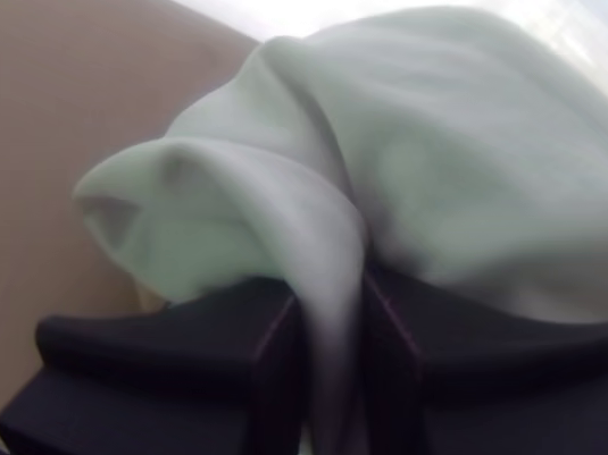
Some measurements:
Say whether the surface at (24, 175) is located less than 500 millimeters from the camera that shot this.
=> Yes.
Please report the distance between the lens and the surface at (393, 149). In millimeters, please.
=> Somewhere near 103 millimeters.
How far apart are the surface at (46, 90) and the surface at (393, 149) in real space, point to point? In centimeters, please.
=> That's roughly 27.8 centimeters.
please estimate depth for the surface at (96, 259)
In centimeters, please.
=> The camera is 21.8 centimeters from the surface at (96, 259).
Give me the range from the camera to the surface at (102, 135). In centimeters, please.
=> Roughly 24.6 centimeters.
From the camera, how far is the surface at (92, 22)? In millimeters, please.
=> Depth: 274 millimeters.
